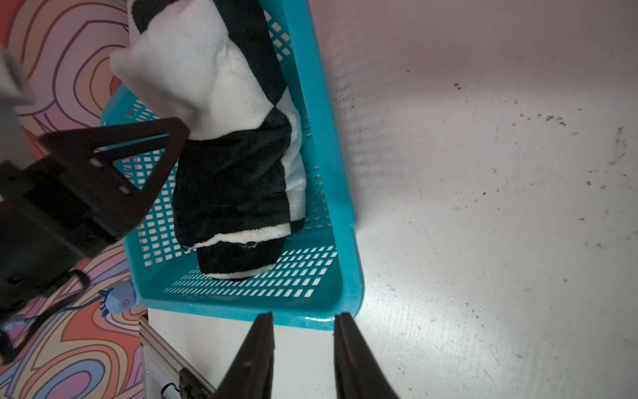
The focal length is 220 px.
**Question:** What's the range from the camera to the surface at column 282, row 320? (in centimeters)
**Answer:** 17.7 centimeters

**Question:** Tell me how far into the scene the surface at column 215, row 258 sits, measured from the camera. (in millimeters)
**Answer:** 254 millimeters

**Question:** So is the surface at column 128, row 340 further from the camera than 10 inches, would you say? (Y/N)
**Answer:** Y

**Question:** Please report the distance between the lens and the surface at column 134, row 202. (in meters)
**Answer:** 0.160 meters

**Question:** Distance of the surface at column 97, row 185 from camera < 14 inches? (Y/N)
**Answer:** Y

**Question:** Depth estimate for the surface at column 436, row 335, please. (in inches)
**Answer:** 8.4 inches

